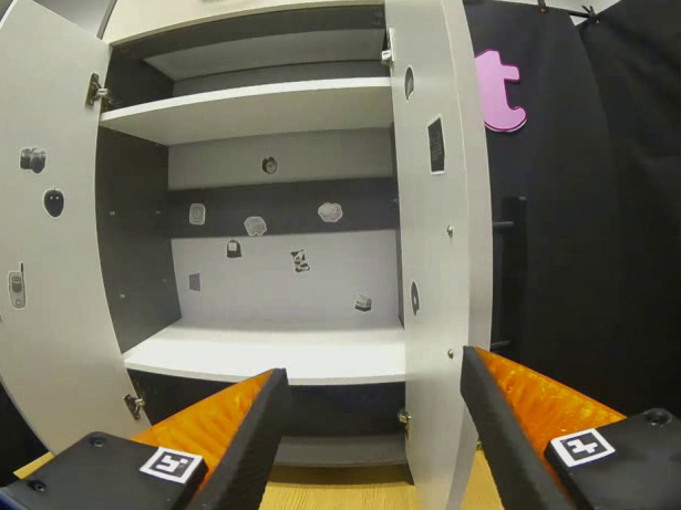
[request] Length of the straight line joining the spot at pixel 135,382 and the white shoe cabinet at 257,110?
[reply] about 0.576 metres
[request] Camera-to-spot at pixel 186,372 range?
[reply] about 0.521 metres
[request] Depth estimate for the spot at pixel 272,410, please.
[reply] about 0.112 metres
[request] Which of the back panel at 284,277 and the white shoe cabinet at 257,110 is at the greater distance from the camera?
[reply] the back panel
